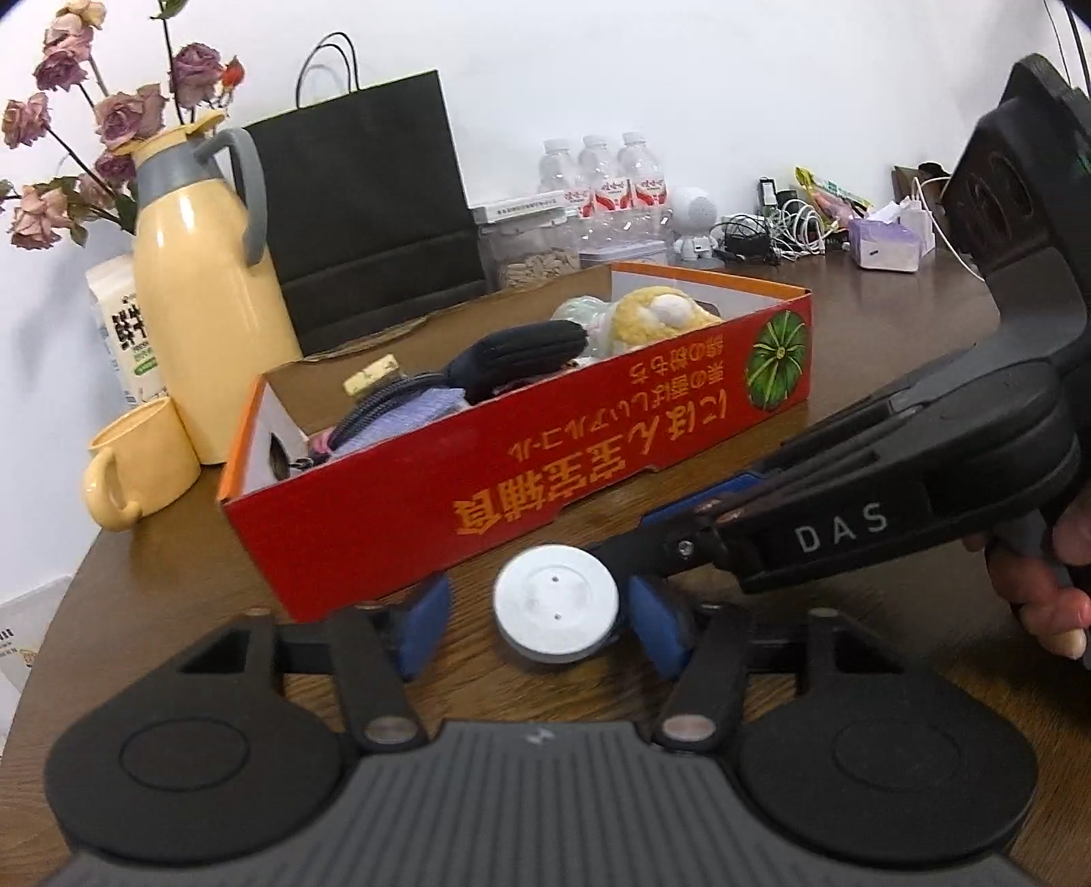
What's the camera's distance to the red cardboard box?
23 centimeters
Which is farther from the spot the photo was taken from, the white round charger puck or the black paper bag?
the black paper bag
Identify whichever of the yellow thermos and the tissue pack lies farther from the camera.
the tissue pack
